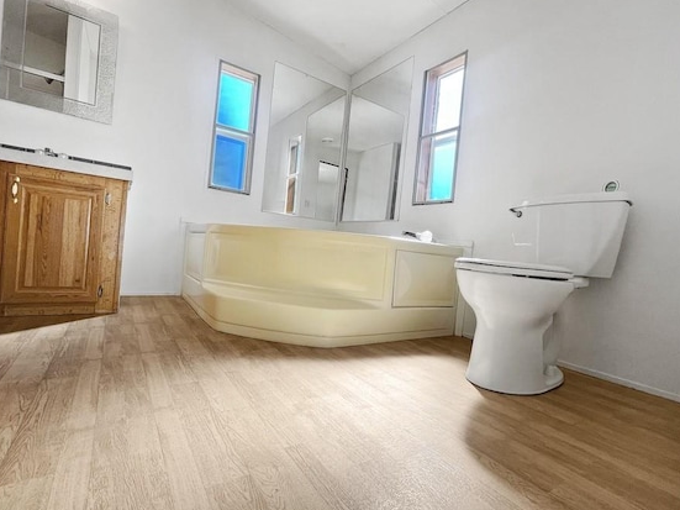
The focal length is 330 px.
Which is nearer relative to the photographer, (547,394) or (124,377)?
(124,377)

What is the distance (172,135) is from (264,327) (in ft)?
5.60

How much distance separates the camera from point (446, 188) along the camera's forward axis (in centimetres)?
241

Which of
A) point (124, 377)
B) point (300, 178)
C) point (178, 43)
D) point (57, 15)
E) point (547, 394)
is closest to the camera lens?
point (124, 377)

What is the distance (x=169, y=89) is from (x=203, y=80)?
10.7 inches

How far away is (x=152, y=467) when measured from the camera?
651mm

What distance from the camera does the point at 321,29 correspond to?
2734 mm

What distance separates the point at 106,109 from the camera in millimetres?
2091

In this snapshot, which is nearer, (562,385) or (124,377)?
(124,377)

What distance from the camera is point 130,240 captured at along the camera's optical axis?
2.23 meters

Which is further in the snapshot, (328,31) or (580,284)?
(328,31)

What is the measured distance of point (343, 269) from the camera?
71.4 inches

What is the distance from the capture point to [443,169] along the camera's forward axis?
96.6 inches

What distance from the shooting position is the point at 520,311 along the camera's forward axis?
1.24 metres

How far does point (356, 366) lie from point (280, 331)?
425 millimetres

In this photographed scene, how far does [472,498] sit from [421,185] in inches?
86.9

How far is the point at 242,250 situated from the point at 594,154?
1.86 metres

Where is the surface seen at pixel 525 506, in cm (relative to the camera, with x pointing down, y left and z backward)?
(50, -37, -68)

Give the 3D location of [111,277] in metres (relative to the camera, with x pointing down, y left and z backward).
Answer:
(0.13, 1.31, -1.79)

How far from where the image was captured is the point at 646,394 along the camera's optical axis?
1409 mm

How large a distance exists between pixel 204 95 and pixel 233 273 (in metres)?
1.54

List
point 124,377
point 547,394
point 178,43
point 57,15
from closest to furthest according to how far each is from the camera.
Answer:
point 124,377 < point 547,394 < point 57,15 < point 178,43

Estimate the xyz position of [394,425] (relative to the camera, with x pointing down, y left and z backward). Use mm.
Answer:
(486, -152, -946)
